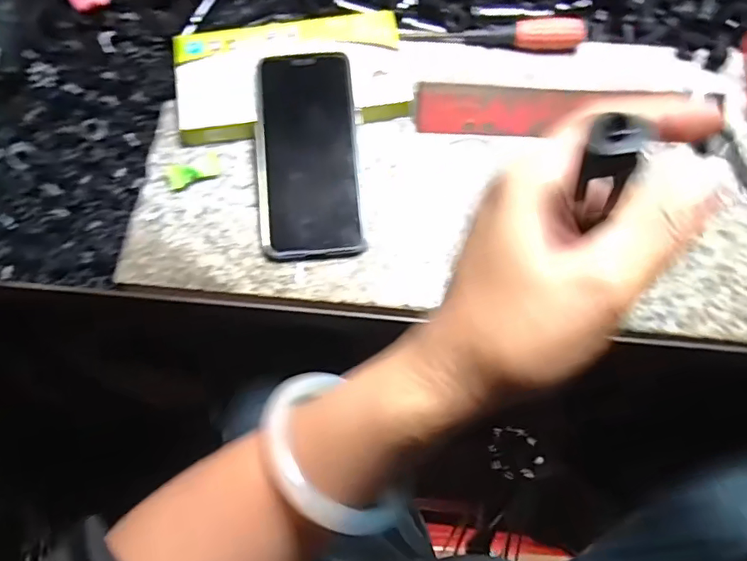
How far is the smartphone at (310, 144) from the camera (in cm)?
38.1
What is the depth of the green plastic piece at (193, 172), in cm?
39.3
